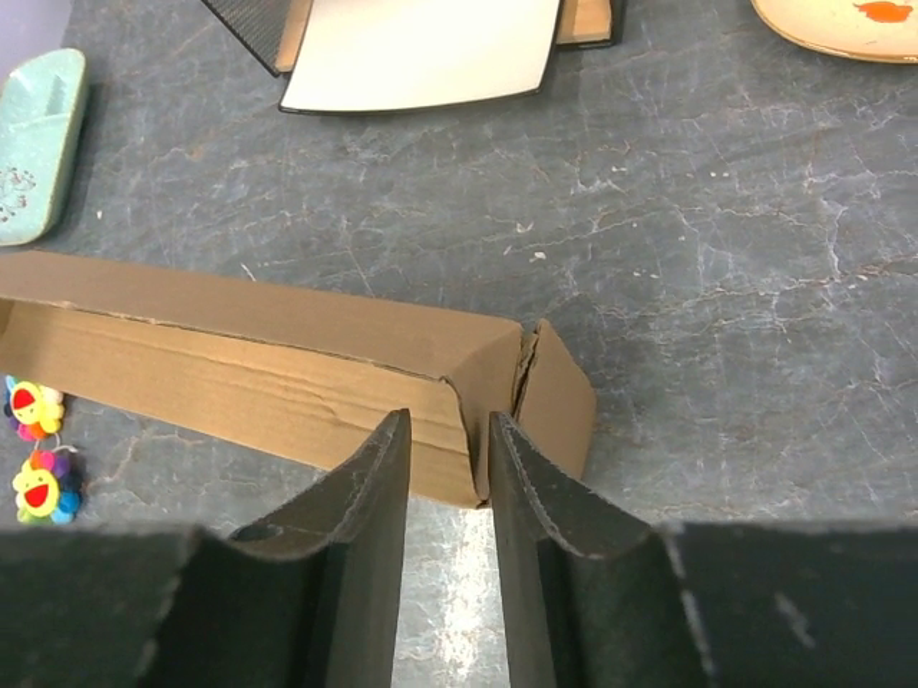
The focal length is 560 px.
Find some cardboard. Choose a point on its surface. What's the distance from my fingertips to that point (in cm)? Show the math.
Where the fingertips would meet: pixel (449, 423), depth ≈ 14.9 cm
Cardboard: pixel (284, 371), depth ≈ 20.1 cm
Ahead = object depth − fingertip depth = 20.1 − 14.9 = 5.2 cm
Right of the fingertips ≈ -6.0 cm
Down from the fingertips ≈ -1.1 cm
Total distance = √(ahead² + right² + down²) = √(5.2² + (-6.0)² + (-1.1)²) = 8.0 cm
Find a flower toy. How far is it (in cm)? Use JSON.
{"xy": [33, 407], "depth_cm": 49.9}
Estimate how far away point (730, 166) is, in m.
0.34
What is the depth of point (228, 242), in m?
0.48
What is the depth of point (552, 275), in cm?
36.9
